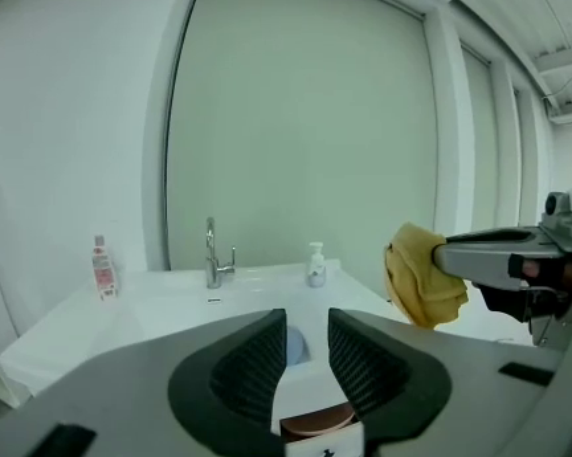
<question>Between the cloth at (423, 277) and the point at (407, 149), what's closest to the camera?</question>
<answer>cloth at (423, 277)</answer>
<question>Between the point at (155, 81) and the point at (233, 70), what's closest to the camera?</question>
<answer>point at (155, 81)</answer>
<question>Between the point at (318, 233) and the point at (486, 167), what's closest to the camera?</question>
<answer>point at (318, 233)</answer>
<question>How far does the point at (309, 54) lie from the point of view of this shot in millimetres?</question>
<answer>808</answer>
